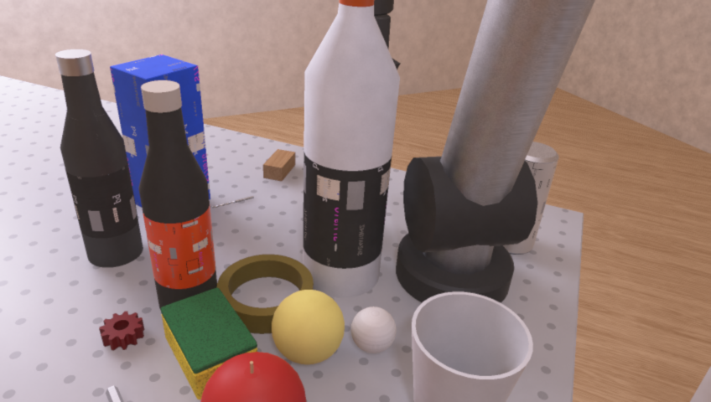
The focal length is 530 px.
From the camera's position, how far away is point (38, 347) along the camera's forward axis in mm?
486

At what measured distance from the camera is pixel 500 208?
515 mm

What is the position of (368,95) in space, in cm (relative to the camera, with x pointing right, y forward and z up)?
(1.1, 45.5, 9.1)

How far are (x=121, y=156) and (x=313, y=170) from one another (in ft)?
0.68

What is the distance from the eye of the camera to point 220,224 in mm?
677

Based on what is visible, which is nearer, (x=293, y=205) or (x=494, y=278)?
(x=494, y=278)

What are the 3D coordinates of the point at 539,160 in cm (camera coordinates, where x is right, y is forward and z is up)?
(20.5, 58.9, 4.5)

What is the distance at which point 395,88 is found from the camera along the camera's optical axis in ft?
1.55

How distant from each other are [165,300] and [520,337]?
33.3 centimetres

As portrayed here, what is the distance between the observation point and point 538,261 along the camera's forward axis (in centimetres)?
64.8

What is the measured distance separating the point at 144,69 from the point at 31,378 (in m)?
0.34

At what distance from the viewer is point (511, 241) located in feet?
1.80

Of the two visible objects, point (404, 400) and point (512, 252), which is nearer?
point (404, 400)

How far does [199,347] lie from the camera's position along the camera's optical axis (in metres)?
0.45

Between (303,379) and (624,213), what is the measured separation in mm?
2268

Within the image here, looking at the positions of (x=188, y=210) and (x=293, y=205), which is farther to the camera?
(x=293, y=205)

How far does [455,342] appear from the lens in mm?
455
